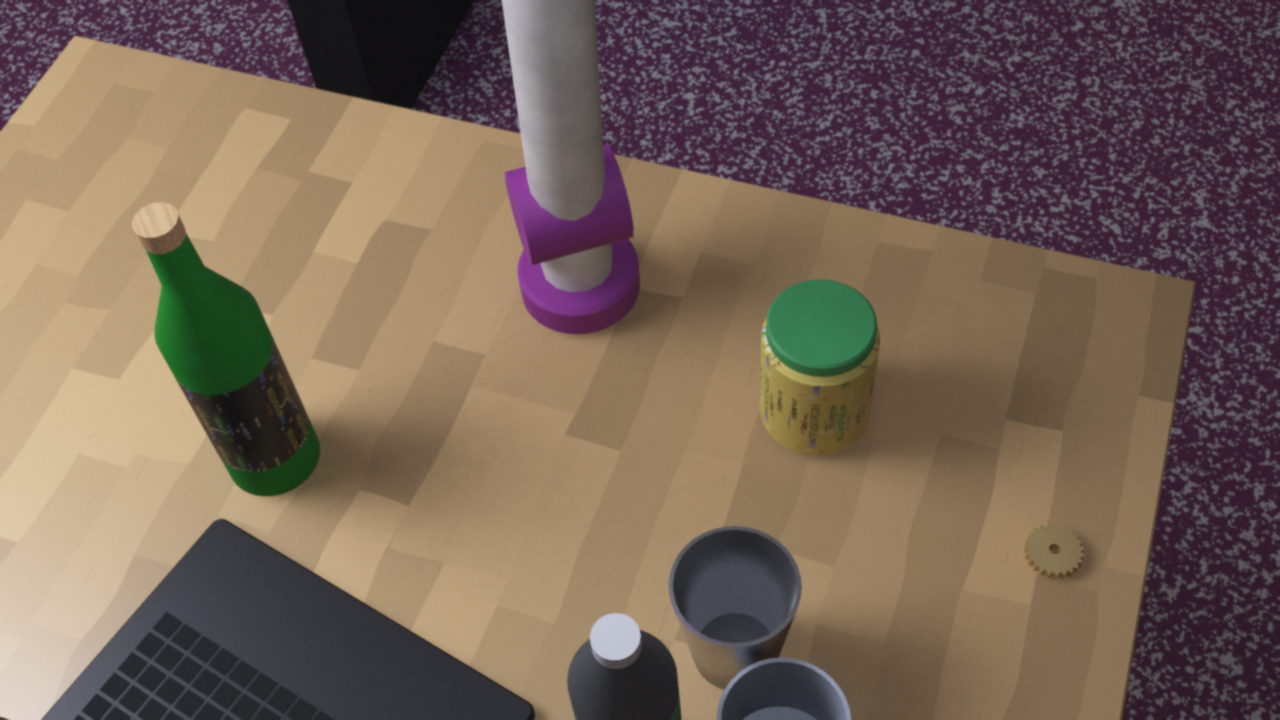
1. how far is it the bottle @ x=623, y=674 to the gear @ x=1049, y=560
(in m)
about 0.390 metres
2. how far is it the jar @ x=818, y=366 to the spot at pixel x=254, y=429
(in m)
about 0.425 metres
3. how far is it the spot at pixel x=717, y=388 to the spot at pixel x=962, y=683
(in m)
about 0.312 metres
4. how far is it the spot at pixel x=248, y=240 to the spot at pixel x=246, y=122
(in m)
about 0.150 metres
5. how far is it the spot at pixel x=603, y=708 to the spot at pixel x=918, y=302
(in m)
about 0.516 metres
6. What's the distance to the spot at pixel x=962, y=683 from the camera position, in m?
about 1.074 metres
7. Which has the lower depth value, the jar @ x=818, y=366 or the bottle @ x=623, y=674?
the bottle
